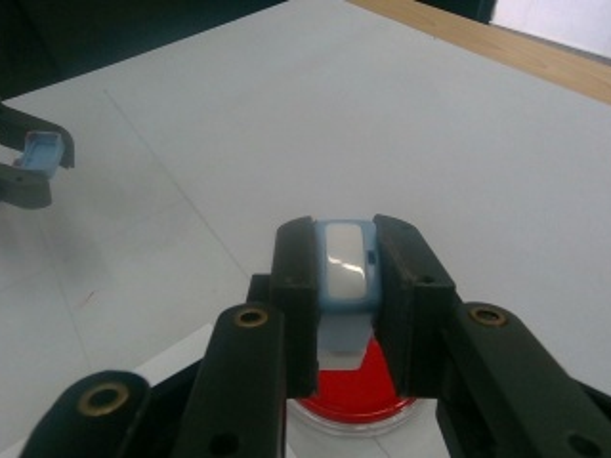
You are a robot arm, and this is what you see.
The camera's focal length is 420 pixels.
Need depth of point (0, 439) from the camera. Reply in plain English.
The depth is 18.9 cm.
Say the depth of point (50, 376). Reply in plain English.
That's 20.7 cm.
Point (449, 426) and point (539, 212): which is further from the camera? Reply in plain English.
The farther one is point (539, 212).
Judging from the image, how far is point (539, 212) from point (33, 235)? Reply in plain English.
Straight line: 32.5 cm.
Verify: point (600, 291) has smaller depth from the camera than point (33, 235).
yep
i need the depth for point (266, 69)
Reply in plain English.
Somewhere near 39.9 cm.
